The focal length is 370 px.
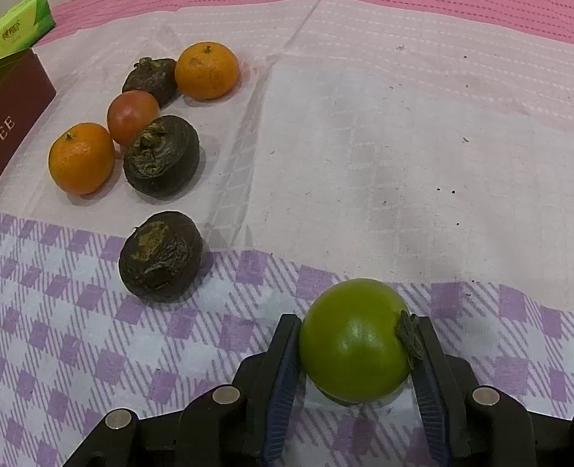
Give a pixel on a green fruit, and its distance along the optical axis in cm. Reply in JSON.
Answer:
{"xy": [354, 341], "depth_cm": 9.2}

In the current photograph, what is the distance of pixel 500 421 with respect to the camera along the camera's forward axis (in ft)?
0.196

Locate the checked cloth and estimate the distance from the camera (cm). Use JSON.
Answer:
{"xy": [528, 199], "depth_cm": 14.0}

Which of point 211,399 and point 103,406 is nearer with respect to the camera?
point 211,399

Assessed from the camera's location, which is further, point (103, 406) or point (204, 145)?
point (204, 145)

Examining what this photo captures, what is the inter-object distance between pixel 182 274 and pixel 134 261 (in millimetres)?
20

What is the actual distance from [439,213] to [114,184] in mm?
163

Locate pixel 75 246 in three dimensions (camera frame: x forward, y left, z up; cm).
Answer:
(16.4, 10.9, -0.6)

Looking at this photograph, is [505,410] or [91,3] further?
[91,3]

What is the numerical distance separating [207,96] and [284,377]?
6.54 inches

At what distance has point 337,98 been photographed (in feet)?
0.616

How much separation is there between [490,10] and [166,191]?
0.988ft

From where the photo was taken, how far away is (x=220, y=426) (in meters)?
0.070

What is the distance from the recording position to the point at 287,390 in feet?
0.297

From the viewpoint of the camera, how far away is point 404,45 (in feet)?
0.706

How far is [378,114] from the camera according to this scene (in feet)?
0.581

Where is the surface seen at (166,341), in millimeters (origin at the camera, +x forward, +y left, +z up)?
(131, 47, -41)

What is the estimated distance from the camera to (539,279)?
12.0 cm

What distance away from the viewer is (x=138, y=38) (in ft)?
0.924
